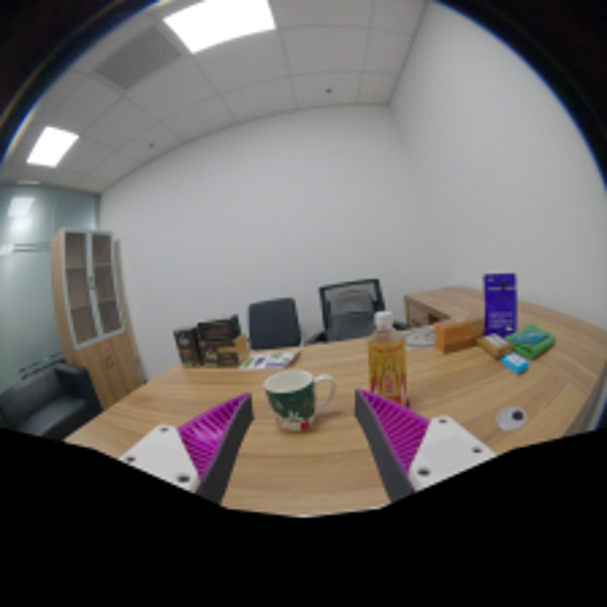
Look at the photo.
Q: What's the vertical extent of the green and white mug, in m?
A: 0.094 meters
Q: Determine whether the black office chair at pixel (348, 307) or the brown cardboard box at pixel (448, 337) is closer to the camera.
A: the brown cardboard box
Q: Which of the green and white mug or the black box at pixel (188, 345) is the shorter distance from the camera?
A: the green and white mug
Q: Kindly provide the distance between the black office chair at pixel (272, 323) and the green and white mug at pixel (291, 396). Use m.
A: 1.390 meters
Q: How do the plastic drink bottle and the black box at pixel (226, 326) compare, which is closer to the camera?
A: the plastic drink bottle
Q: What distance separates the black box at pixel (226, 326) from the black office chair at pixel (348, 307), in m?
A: 0.867 meters
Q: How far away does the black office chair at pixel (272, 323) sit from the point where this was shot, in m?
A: 1.732 meters
